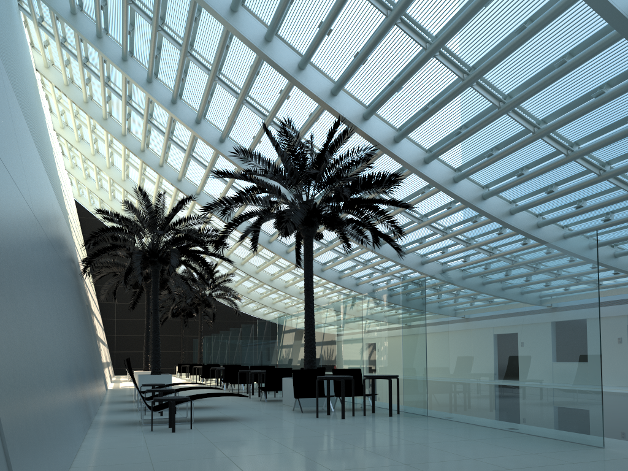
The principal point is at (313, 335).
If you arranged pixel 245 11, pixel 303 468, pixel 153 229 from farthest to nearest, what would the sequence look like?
pixel 153 229, pixel 245 11, pixel 303 468

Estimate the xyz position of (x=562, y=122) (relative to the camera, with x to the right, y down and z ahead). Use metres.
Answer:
(4.88, -4.18, 10.50)

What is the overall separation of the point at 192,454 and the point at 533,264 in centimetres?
526

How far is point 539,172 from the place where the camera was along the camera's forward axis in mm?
12285

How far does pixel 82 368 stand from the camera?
401 inches

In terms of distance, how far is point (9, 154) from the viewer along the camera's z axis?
6.41m

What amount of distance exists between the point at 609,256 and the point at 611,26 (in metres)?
8.38

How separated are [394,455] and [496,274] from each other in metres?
3.72

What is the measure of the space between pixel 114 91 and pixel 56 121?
9741mm

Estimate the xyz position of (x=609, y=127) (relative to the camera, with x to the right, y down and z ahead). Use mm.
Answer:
(5920, -4152, 10719)

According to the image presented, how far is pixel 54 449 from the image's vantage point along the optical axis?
4751 millimetres

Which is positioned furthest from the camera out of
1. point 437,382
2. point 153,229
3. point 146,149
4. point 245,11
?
point 146,149

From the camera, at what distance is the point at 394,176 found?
12.0m

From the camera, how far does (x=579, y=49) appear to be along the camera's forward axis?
366 inches

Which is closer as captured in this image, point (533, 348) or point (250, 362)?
point (533, 348)

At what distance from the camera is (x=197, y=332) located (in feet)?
138

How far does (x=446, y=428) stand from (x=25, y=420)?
614cm

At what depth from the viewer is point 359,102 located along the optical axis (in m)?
13.2

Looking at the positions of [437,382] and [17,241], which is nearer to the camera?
[17,241]

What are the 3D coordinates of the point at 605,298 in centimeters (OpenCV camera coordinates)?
(1108, -137, 2032)

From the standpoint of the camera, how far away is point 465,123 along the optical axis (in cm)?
1227

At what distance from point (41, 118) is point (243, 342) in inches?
438

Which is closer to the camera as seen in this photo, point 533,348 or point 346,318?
point 533,348
